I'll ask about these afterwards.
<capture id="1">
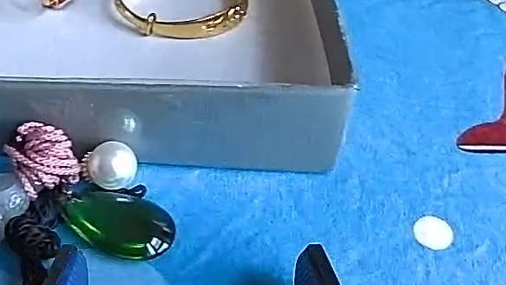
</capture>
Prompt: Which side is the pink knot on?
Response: left

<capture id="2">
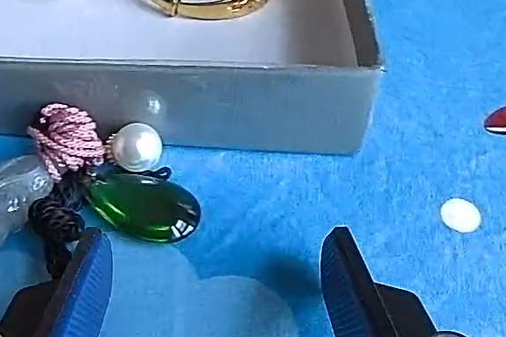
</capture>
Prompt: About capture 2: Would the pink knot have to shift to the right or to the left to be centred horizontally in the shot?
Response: right

